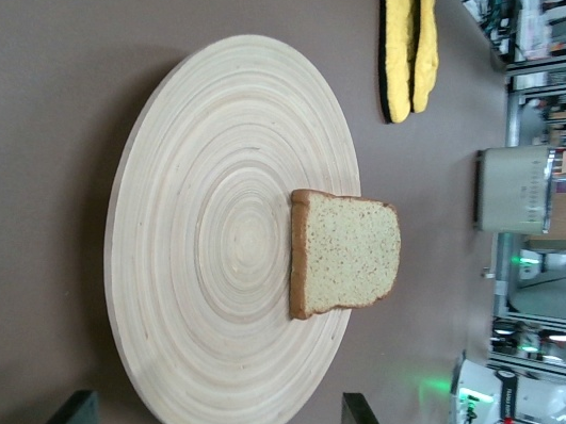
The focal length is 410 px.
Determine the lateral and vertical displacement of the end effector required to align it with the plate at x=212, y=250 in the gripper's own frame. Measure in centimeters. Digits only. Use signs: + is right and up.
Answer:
-1.5, 4.6
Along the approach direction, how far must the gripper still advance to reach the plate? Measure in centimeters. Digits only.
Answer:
13.9
